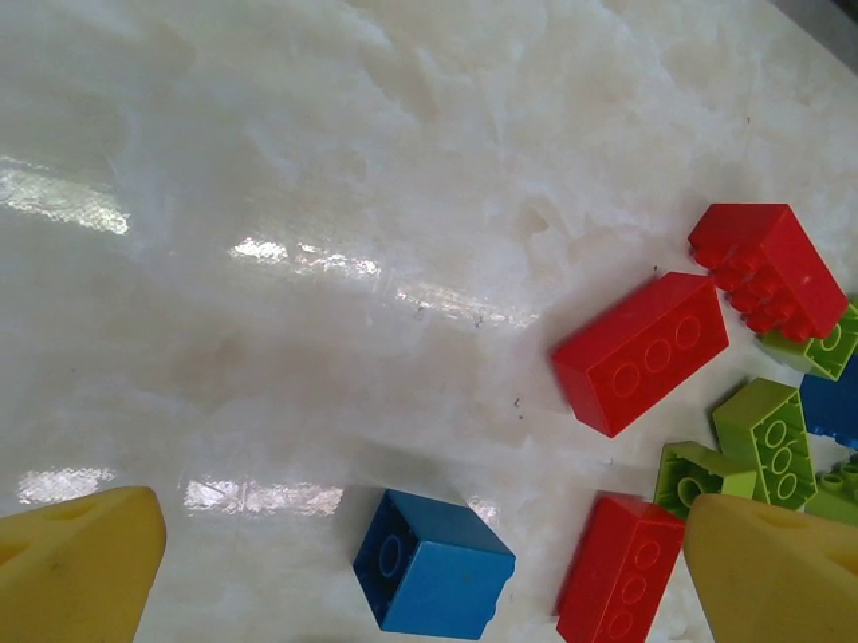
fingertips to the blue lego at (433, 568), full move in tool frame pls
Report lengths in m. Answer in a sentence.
That's 0.003 metres to the right, 0.066 metres down and 0.043 metres forward.

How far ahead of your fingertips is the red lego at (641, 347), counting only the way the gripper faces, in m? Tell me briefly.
About 0.096 metres.

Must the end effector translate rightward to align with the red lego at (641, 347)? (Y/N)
Y

